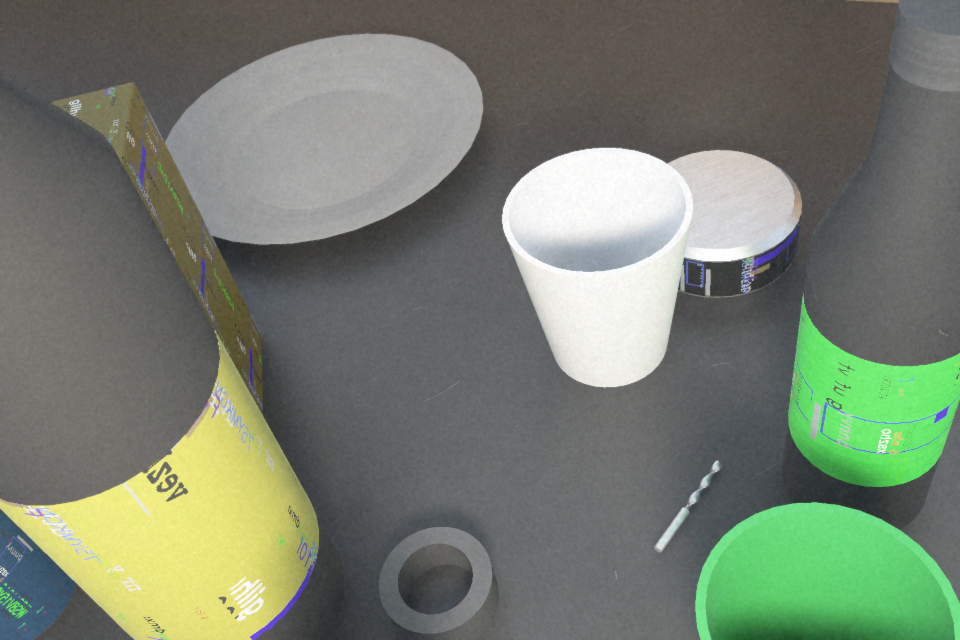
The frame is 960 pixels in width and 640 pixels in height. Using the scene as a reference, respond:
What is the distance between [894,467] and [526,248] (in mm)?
187

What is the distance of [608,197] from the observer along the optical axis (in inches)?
18.58

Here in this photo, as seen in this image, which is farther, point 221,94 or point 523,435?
point 221,94

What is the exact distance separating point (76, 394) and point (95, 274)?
3.5 centimetres

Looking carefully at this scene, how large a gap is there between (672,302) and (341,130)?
29.7 cm

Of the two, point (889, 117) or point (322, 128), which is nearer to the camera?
point (889, 117)

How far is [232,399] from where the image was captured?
0.325m

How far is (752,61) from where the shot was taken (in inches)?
25.02

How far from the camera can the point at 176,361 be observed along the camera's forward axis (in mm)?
290

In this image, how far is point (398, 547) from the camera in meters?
0.417

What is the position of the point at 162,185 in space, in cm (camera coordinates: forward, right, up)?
(42.4, -13.9, 5.9)

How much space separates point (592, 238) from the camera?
19.23 inches

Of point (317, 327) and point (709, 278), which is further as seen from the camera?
point (317, 327)

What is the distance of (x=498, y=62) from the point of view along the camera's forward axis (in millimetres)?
682

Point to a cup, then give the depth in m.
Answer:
(596,234), 0.487 m

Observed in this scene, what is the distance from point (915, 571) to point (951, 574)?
0.373 feet

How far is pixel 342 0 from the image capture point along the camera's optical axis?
2.546 ft

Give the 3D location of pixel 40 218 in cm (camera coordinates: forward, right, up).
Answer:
(24.0, -10.9, 2.5)
